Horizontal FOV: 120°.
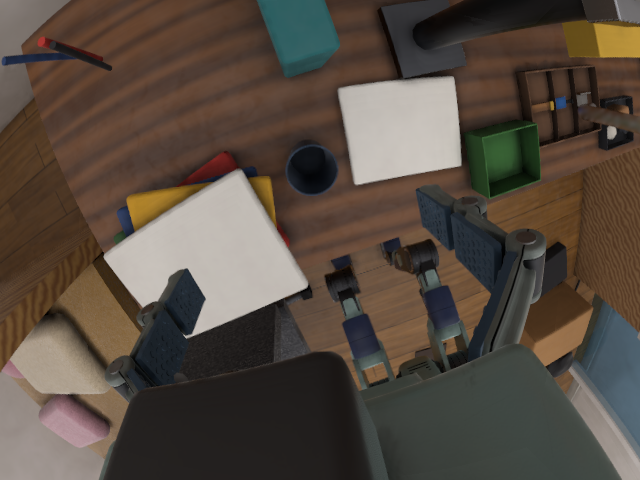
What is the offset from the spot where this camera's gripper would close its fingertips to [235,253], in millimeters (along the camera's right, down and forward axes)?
(-108, 15, 243)

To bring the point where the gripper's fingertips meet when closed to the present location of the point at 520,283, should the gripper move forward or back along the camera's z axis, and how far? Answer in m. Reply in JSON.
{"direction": "back", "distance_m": 0.088}

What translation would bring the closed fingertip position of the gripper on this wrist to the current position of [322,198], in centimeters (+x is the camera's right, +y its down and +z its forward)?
(1.3, -7.3, 33.4)

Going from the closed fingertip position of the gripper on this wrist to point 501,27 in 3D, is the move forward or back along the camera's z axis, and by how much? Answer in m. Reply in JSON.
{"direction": "forward", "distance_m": 0.039}

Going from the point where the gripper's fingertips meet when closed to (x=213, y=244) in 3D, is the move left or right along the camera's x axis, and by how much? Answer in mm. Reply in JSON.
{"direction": "left", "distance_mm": 138}

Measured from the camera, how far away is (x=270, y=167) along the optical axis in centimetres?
47.5

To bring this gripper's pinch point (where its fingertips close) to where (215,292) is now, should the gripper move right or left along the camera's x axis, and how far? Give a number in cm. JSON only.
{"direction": "left", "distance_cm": 14.8}

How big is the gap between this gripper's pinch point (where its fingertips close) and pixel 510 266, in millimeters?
112

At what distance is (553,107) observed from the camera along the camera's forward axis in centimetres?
44.0

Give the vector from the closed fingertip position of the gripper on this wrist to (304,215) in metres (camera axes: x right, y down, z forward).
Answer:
(-0.017, -0.045, 0.344)

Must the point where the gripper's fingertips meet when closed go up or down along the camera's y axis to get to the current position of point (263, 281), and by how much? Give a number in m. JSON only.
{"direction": "down", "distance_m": 0.056}

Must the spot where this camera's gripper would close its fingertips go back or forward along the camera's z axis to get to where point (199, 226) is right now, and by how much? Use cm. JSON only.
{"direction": "forward", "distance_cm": 22.1}

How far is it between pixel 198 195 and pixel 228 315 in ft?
0.648

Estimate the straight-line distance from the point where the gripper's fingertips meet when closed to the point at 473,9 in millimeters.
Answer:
296

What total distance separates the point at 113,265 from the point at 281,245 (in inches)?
10.74

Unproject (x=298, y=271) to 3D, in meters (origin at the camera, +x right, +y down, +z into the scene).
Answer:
(-0.031, 0.045, 0.439)

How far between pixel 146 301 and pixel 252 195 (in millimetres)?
256

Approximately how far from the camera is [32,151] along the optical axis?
3.344ft

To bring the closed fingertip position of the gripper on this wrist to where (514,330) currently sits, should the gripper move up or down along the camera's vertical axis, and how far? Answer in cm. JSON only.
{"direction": "down", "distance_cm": 2.1}

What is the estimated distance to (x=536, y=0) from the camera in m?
0.144
